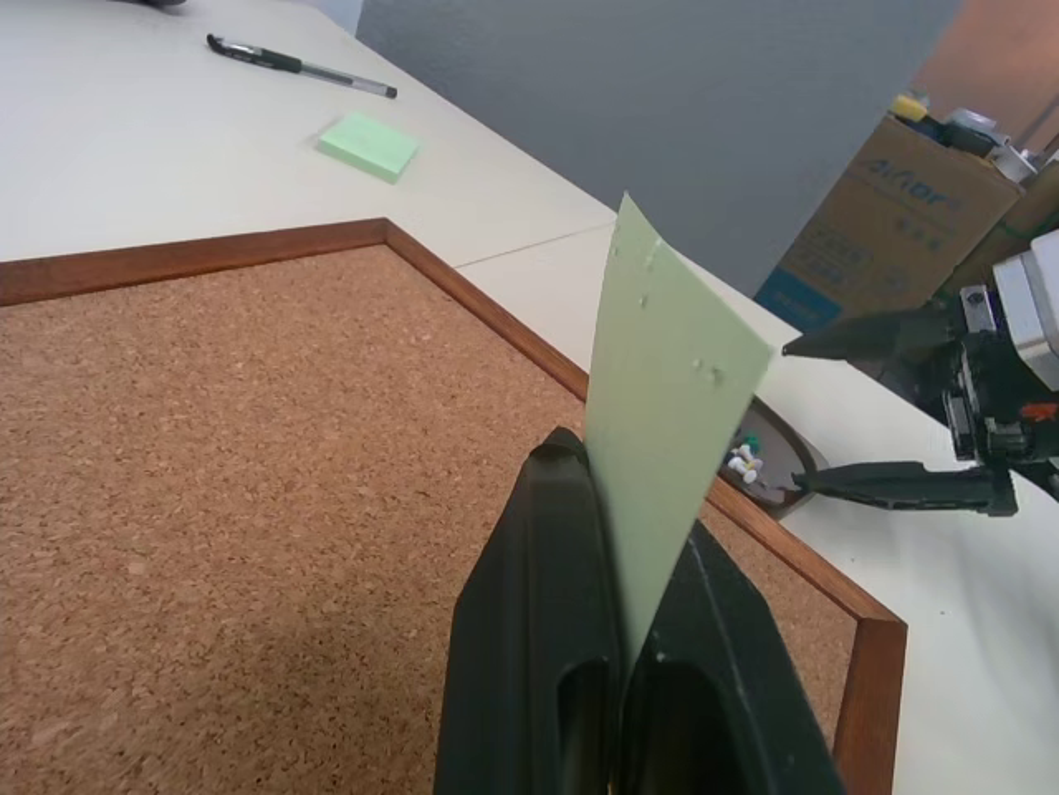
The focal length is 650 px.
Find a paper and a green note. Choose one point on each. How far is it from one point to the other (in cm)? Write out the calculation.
Paper: at (679, 363), depth ~ 6.6 cm
Green note: at (361, 141), depth ~ 41.8 cm
Gap in the image plane ~ 20.7 cm
Depth gap = 41.8 - 6.6 = 35.2 cm
Total distance = sqrt(gap in the image plane**2 + depth gap**2) = sqrt(20.7**2 + 35.2**2) = 40.8 cm
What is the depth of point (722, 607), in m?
0.065
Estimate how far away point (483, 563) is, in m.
0.071
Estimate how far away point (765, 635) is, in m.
0.063
